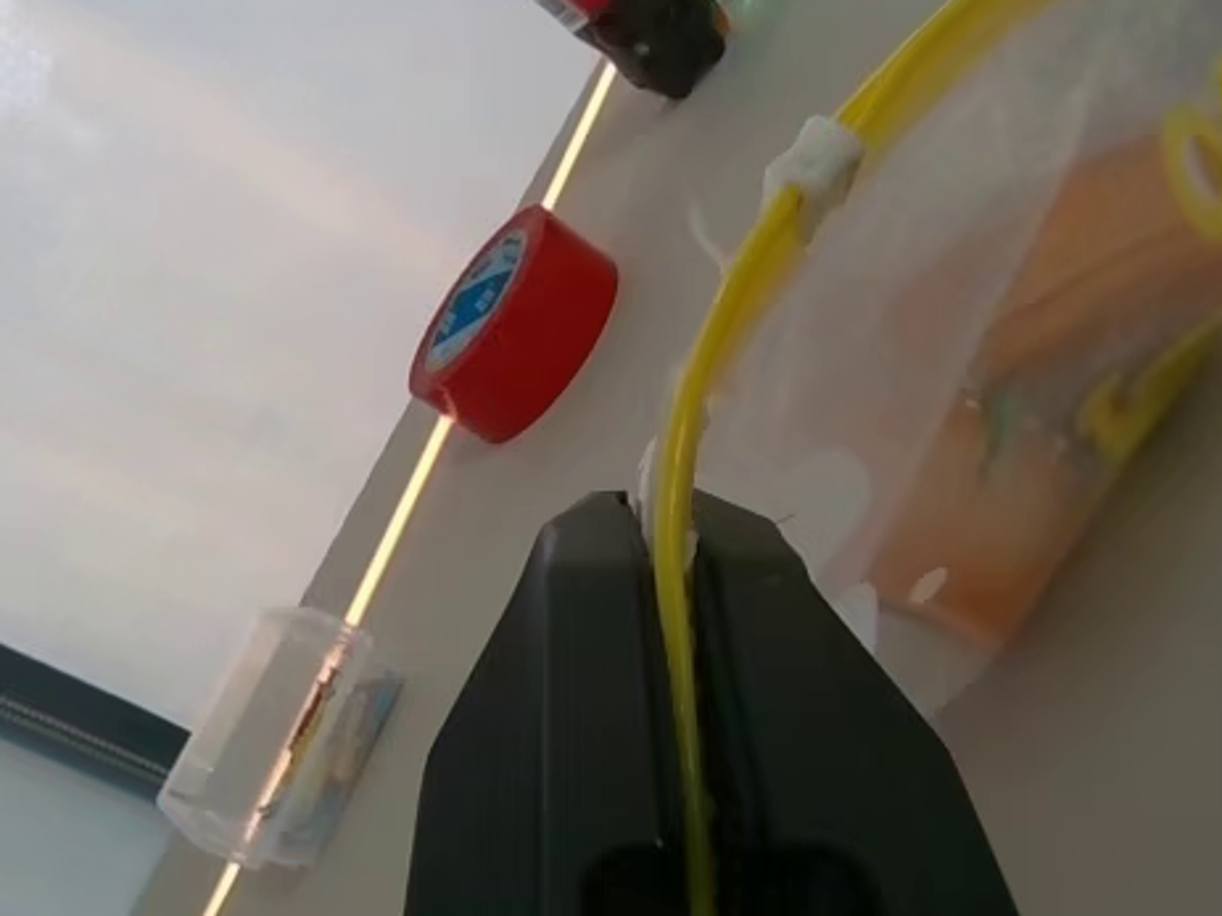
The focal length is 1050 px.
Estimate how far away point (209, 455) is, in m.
0.79
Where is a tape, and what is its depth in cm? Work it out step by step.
Pixel: (515, 323)
Edges: (452, 417), (579, 239)
Apparent span = √((579 - 452)² + (417 - 239)²) = 219 px
Real span ≈ 9.9 cm
Distance = focal length · real span / apparent span = 1050 · 9.9 / 219 = 47.5 cm
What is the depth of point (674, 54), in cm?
52.2
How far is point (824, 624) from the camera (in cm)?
7.1
